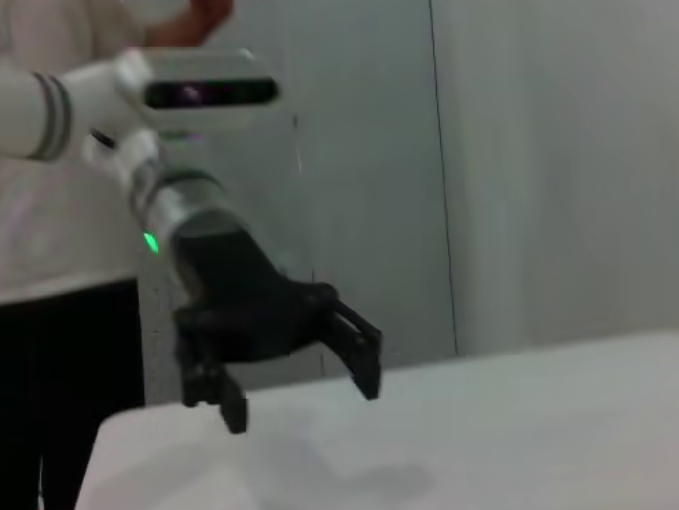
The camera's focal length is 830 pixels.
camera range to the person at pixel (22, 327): 1.2m.
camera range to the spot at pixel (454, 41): 2.0m.
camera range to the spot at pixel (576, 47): 1.3m.
